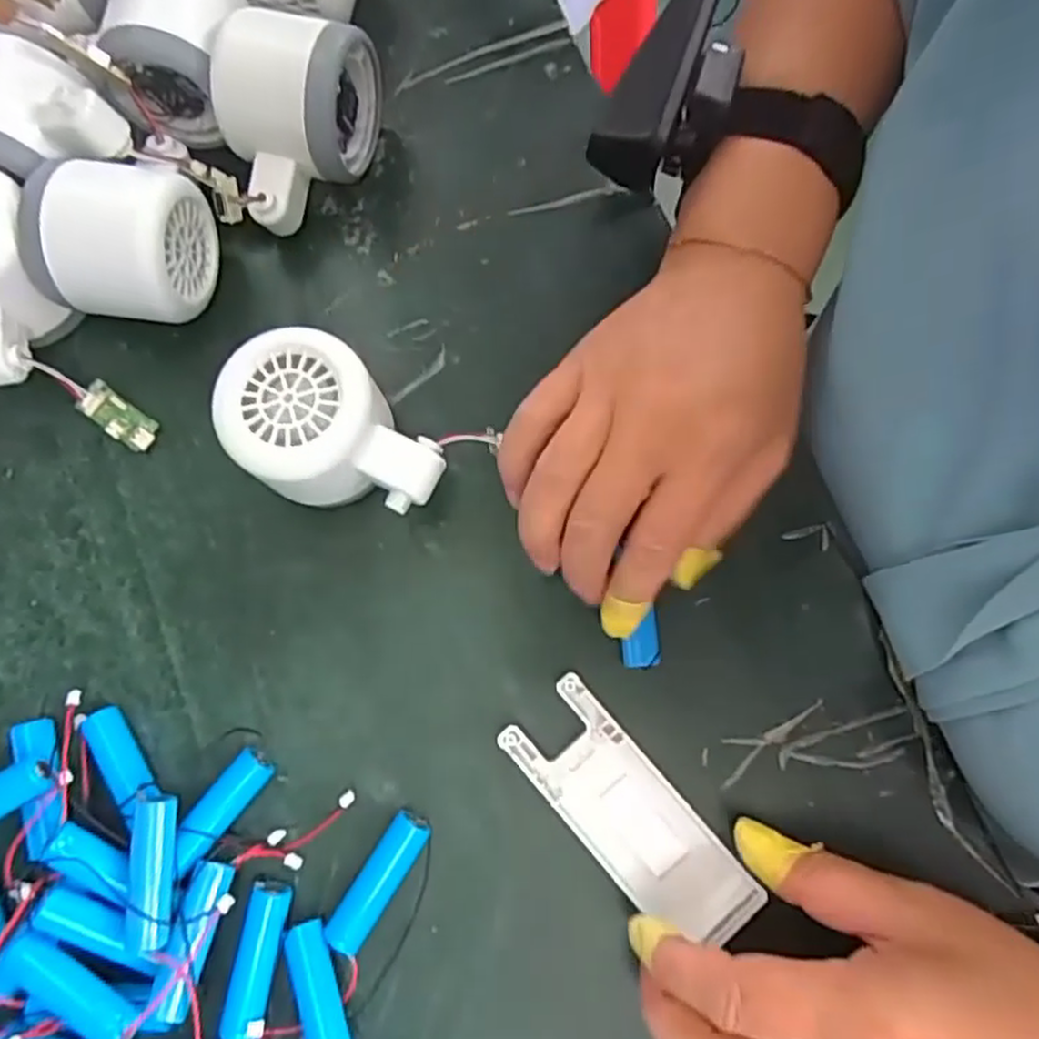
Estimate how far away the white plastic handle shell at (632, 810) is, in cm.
27.4
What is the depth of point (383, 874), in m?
0.27
